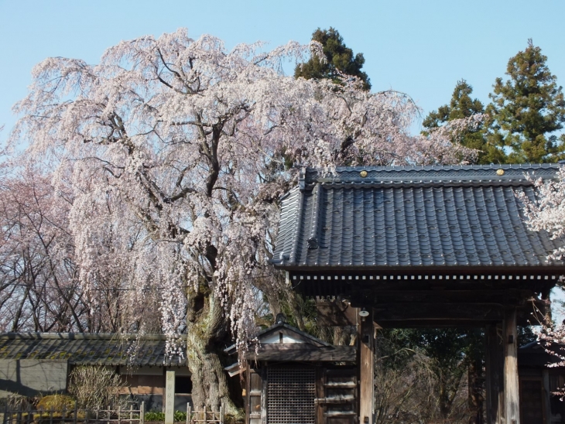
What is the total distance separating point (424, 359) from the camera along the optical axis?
1644cm

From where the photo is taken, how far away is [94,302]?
44.4ft

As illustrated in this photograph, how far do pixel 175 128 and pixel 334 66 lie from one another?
10.5 meters

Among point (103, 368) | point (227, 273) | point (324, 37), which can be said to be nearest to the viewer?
point (227, 273)

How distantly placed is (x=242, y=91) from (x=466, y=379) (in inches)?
456

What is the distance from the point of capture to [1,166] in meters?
19.1

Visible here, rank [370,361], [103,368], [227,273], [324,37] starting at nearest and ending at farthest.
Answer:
1. [370,361]
2. [227,273]
3. [103,368]
4. [324,37]

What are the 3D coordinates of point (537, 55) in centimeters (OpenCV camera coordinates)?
(763, -469, 1859)

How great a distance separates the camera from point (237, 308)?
11.3 m

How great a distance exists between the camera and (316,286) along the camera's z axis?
9500 millimetres

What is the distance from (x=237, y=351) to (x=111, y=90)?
5612 mm

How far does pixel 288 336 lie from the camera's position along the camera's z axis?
1043cm

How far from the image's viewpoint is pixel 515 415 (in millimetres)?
8672

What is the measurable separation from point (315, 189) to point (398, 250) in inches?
81.9

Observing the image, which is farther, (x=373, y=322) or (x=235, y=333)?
(x=235, y=333)

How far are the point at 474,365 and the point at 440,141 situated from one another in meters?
6.03

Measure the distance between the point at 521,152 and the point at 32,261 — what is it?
15.4 meters

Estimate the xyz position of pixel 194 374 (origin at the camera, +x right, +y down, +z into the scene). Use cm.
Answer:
(-182, 337, 1291)

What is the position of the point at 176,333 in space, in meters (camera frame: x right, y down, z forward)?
(-2.11, 2.40, 12.29)

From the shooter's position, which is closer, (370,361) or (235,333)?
(370,361)

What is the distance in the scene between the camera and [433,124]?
21.6 meters

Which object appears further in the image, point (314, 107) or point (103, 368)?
point (103, 368)

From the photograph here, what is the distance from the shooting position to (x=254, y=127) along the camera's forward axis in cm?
1388
